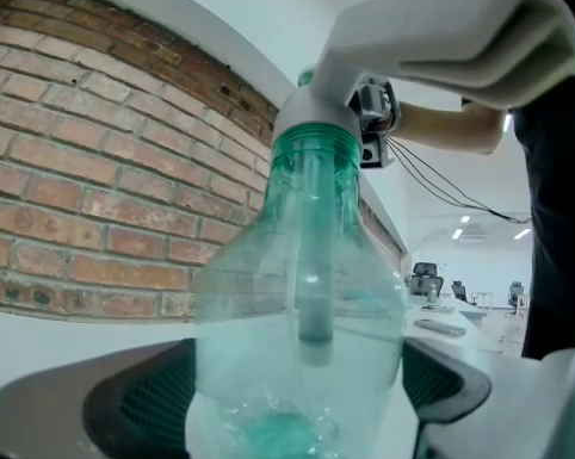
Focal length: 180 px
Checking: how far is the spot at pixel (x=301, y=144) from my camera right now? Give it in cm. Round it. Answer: Roughly 10 centimeters.
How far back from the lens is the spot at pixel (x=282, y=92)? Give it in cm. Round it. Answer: Close to 51 centimeters.
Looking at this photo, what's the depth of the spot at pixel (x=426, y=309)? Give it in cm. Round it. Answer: The spot at pixel (x=426, y=309) sits about 67 centimeters away.
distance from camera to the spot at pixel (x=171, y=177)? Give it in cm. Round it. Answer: Roughly 36 centimeters.
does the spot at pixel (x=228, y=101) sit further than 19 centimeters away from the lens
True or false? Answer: True.
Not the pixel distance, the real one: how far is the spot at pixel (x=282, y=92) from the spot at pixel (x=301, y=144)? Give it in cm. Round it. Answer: Just about 57 centimeters.
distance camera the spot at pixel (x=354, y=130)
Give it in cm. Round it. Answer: 11 centimeters, roughly.
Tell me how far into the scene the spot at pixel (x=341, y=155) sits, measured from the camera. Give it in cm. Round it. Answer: I'd say 11 centimeters.
